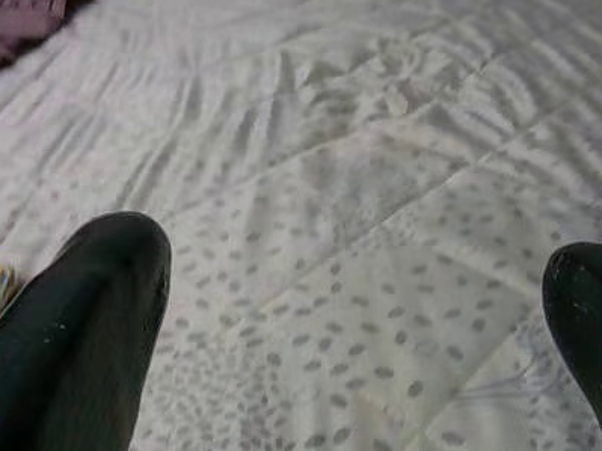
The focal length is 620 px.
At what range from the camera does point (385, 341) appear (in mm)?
267

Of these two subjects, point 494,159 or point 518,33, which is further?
point 518,33

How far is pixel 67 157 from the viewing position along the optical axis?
0.434 m

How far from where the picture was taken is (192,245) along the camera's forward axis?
1.102ft

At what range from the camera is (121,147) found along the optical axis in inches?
17.47

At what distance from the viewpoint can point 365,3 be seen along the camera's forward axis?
0.729 m

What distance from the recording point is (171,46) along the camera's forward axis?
0.623m

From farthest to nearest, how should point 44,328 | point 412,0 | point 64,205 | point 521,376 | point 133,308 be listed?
point 412,0, point 64,205, point 521,376, point 133,308, point 44,328

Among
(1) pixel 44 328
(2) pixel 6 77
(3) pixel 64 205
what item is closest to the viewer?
(1) pixel 44 328

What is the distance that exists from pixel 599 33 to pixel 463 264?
1.431 feet

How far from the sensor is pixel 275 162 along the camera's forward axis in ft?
1.354

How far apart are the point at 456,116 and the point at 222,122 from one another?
0.579 ft

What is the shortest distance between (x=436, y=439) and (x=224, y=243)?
159mm

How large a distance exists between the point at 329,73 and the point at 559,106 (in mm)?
196

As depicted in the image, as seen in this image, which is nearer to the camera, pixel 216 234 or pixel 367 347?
pixel 367 347

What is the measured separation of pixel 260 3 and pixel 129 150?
1.251 feet

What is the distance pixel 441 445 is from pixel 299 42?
0.476m

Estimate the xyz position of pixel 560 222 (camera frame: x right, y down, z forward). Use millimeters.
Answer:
(144, -2, 335)

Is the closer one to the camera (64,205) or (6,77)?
(64,205)

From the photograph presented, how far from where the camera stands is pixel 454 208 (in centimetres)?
35.2

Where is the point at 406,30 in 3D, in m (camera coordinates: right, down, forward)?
(0.110, -0.203, 0.636)

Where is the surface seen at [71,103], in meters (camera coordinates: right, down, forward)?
(-0.189, -0.101, 0.515)

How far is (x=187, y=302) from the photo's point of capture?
298mm
